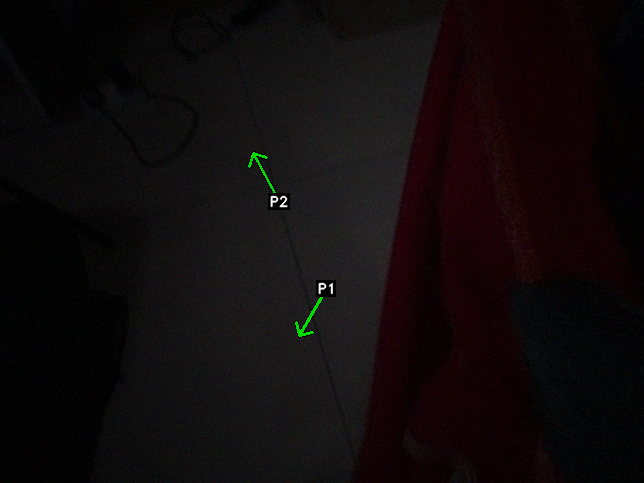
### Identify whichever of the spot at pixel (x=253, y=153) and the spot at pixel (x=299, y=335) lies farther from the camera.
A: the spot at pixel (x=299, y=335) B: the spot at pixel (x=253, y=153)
B: the spot at pixel (x=253, y=153)

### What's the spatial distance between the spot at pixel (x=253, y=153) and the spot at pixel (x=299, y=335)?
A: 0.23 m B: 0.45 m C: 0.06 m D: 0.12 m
B: 0.45 m

